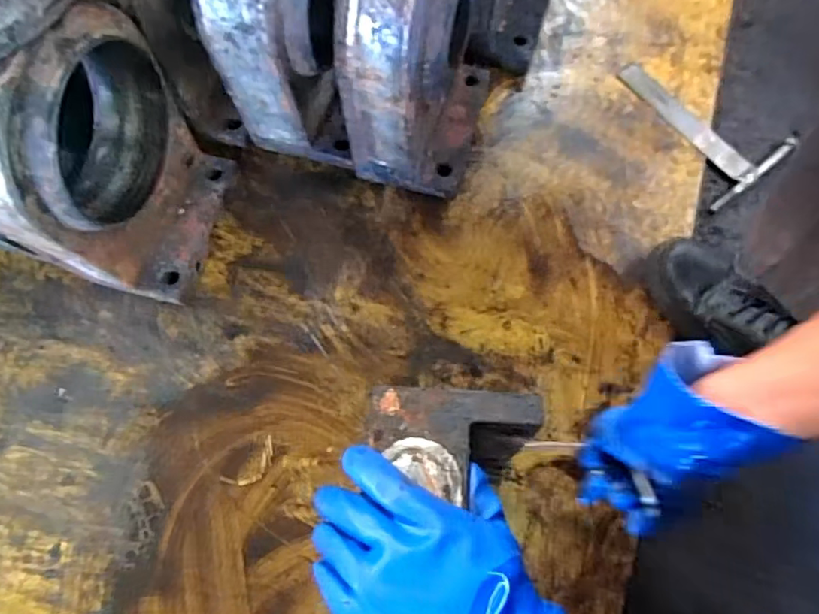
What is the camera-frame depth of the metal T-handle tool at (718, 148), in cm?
78.5
